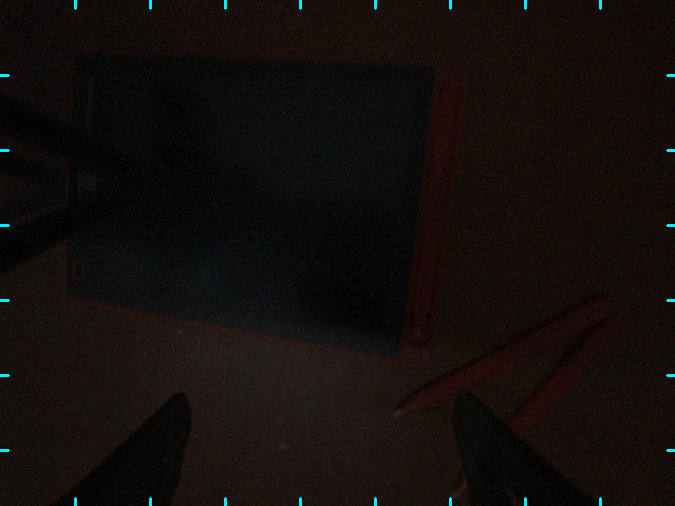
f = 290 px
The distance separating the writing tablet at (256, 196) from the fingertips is one hundred five millimetres.
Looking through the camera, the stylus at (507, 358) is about one hundred forty-one millimetres away.
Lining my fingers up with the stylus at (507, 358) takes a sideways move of eighty-nine millimetres right.
